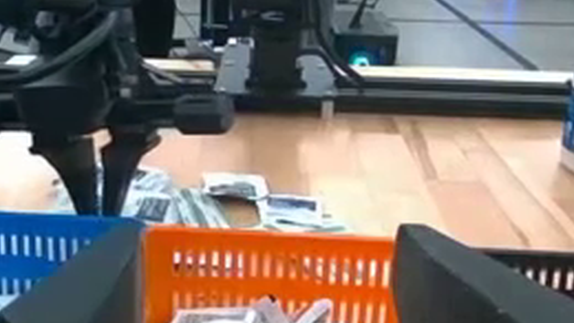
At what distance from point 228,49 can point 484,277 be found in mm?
752

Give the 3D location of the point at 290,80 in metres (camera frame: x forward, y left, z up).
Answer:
(0.750, -0.001, 0.083)

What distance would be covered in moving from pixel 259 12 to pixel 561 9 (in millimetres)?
3502

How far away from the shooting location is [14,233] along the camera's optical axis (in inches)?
14.96

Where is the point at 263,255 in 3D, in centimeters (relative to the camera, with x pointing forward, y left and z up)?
(38.7, 1.4, -5.0)

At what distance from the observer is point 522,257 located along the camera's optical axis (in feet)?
1.289

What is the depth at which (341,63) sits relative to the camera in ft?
2.591

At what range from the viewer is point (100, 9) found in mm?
399

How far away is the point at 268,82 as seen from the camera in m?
0.749

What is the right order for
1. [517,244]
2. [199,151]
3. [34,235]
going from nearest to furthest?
[34,235], [517,244], [199,151]

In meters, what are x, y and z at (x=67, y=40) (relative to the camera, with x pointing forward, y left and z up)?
(0.396, 0.125, 0.069)

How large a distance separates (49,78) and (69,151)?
0.062m

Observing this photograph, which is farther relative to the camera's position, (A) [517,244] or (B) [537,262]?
(A) [517,244]

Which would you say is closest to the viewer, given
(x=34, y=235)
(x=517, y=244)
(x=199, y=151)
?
(x=34, y=235)

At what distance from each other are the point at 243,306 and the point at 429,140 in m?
0.360

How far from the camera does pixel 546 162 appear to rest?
662mm

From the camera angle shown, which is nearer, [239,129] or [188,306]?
[188,306]

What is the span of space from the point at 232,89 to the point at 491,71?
0.297m

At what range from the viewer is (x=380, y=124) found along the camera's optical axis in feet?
2.409

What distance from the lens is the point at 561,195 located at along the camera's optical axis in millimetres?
597

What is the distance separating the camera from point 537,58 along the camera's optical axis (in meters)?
2.978

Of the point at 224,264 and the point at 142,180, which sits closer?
the point at 224,264

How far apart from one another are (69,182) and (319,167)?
0.779ft
